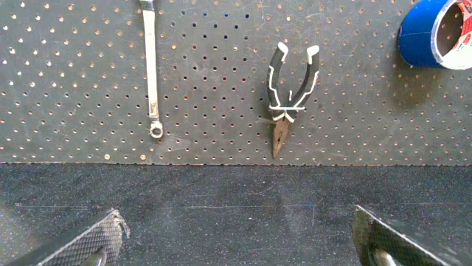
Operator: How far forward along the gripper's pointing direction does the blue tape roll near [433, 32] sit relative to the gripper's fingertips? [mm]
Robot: ~231 millimetres
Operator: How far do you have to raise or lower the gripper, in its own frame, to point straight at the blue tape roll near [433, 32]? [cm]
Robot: up: 5.7 centimetres
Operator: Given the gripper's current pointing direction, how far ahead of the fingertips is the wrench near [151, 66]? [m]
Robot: ~0.223 metres
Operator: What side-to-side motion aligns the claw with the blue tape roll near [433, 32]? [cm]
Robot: right: 21.1 centimetres
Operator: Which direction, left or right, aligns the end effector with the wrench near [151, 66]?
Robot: left
